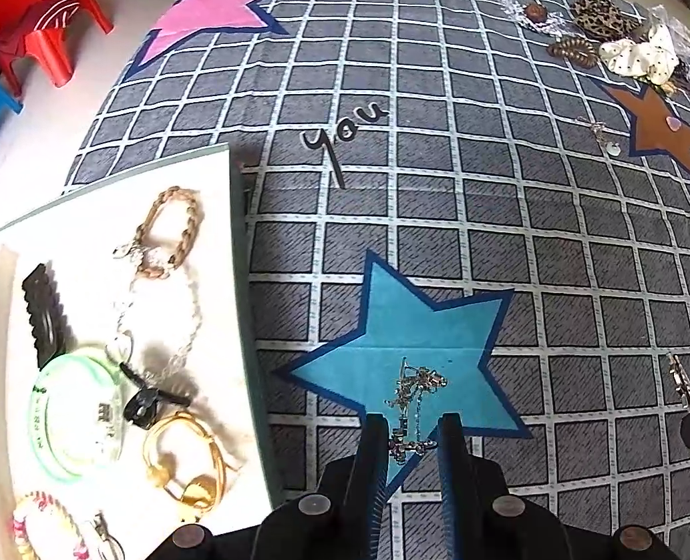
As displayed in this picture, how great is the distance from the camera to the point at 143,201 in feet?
0.83

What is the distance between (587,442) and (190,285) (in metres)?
0.25

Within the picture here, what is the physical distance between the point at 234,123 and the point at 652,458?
1.207ft

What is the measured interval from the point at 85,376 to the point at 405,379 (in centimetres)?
19.1

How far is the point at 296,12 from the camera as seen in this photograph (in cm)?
35.3

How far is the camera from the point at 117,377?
0.694 ft

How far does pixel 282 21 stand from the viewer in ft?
1.14

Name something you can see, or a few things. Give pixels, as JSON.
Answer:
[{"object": "tangled silver chain", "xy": [413, 399]}]

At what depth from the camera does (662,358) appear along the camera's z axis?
0.21m

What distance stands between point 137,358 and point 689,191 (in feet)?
1.44

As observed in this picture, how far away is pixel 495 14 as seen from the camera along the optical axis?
355 mm

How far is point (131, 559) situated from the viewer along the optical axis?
0.17 metres

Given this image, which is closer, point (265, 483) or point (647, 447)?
point (265, 483)

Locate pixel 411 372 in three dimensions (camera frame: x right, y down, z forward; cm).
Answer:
(3.5, 4.9, 21.1)

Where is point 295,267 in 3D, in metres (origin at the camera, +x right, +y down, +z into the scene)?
(-0.029, -0.008, 0.239)

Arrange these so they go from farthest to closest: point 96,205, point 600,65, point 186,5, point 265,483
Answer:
point 186,5 > point 600,65 > point 96,205 > point 265,483

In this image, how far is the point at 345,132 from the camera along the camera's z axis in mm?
280

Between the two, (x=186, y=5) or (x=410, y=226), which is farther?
(x=186, y=5)
